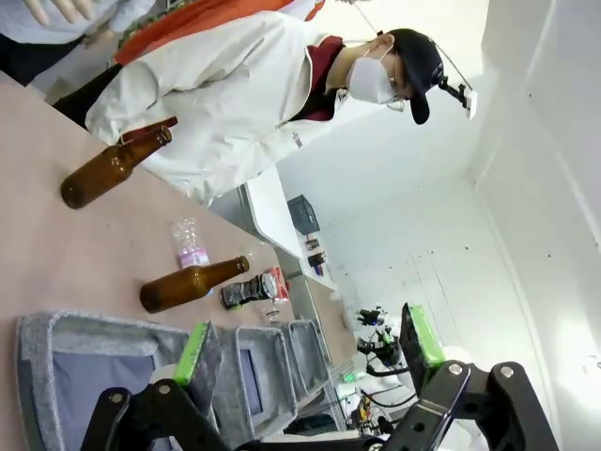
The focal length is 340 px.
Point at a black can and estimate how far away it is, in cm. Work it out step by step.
Position in the image: (261, 287)
Edge pixels: (220, 299), (276, 283)
Span in pixels = √((276 − 220)² + (299 − 283)²) = 58 px
True span ≈ 13.9 cm
Depth = focal length × true span / span in pixels = 340 × 13.9 / 58 = 81.5 cm
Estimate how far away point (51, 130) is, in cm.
41.3
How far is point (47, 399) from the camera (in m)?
0.22
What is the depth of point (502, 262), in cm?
316.8
